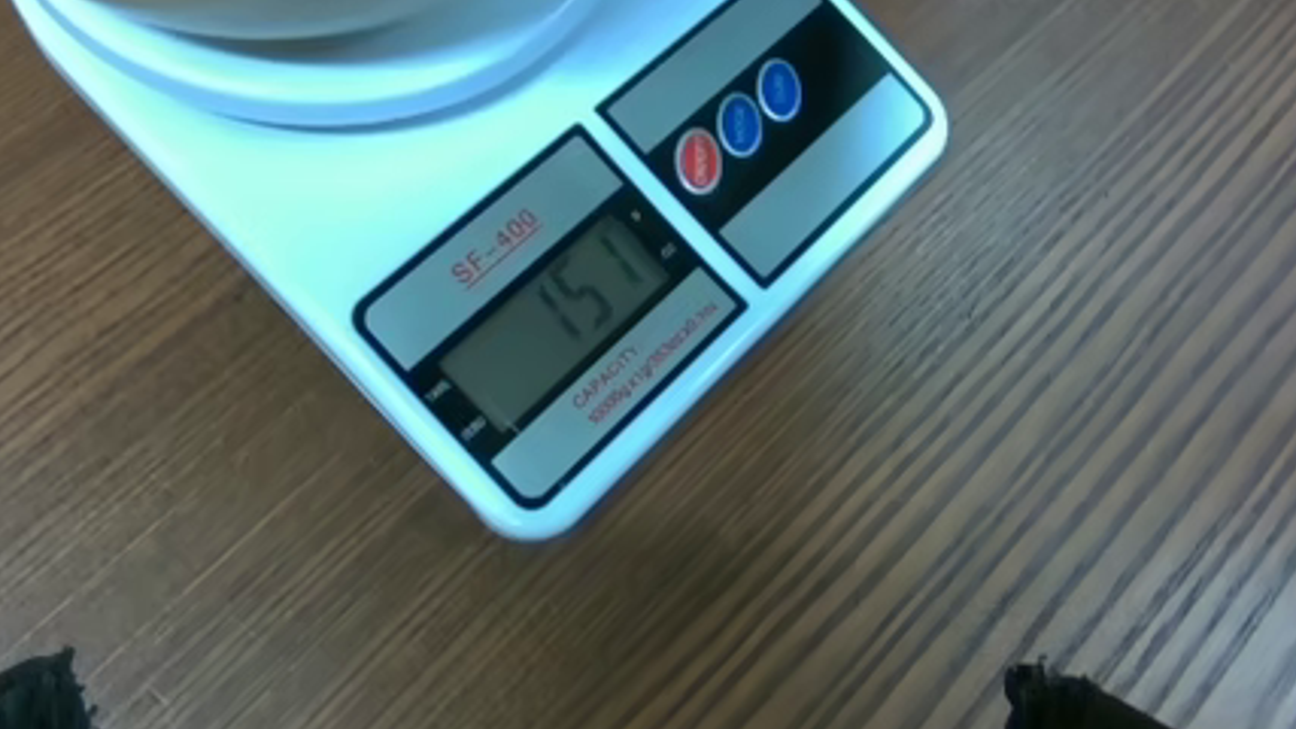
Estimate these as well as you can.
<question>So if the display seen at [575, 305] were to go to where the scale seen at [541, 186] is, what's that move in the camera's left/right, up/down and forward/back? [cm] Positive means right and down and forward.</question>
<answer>[-0.7, -2.6, 0.4]</answer>
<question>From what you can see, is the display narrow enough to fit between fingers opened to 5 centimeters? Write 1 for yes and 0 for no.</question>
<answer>1</answer>
